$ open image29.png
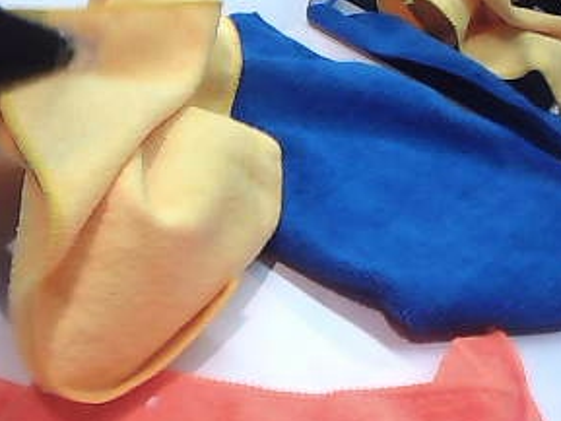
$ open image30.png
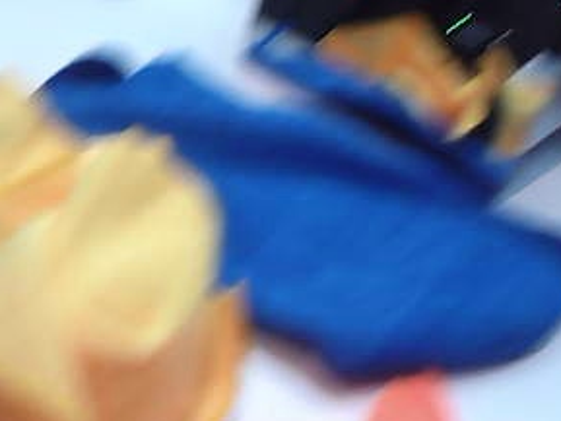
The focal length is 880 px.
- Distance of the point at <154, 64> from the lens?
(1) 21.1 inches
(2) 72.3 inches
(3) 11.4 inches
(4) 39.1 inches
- 1
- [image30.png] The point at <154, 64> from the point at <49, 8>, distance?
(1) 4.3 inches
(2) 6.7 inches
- 1
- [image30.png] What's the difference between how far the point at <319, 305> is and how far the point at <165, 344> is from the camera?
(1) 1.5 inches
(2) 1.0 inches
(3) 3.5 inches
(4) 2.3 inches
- 3
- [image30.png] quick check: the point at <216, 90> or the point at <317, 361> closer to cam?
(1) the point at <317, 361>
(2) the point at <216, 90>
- 1
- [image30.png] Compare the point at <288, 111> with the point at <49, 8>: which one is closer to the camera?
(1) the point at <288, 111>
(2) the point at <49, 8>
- 1
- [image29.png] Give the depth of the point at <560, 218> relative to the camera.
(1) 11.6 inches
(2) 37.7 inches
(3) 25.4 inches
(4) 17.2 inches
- 4
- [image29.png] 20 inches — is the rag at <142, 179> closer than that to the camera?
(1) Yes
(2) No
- 1
